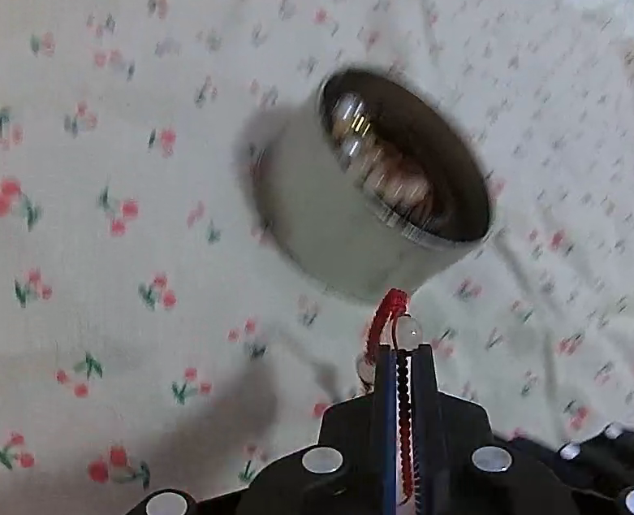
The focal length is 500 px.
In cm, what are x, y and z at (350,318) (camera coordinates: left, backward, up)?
(-1.3, -20.0, -2.4)

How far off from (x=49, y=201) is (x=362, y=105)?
146mm

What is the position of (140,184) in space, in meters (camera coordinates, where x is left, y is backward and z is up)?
(0.064, -0.170, 0.025)

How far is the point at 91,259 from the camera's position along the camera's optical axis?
14.7 cm

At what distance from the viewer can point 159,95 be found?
0.637ft

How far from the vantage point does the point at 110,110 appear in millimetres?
176

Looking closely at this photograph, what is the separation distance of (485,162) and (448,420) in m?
0.24

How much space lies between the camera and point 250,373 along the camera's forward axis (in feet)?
0.53

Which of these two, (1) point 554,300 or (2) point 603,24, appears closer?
(1) point 554,300

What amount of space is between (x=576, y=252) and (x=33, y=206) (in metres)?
0.32

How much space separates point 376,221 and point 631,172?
0.41 metres

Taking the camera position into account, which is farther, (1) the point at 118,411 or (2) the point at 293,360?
(2) the point at 293,360

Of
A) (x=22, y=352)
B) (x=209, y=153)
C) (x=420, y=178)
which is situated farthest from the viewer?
(x=420, y=178)

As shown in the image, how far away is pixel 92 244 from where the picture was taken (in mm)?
149

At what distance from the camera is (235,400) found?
155 millimetres

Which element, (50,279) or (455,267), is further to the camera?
(455,267)

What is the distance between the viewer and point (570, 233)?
0.31 m

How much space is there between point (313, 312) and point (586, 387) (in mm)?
167

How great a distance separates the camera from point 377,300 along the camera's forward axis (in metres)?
0.21

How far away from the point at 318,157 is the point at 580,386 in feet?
0.62

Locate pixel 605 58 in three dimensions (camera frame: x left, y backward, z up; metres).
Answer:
(-0.387, -0.562, 0.274)

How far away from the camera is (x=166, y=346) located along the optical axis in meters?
0.15

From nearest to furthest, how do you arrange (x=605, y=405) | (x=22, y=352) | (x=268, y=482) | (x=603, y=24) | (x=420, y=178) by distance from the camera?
1. (x=268, y=482)
2. (x=22, y=352)
3. (x=420, y=178)
4. (x=605, y=405)
5. (x=603, y=24)
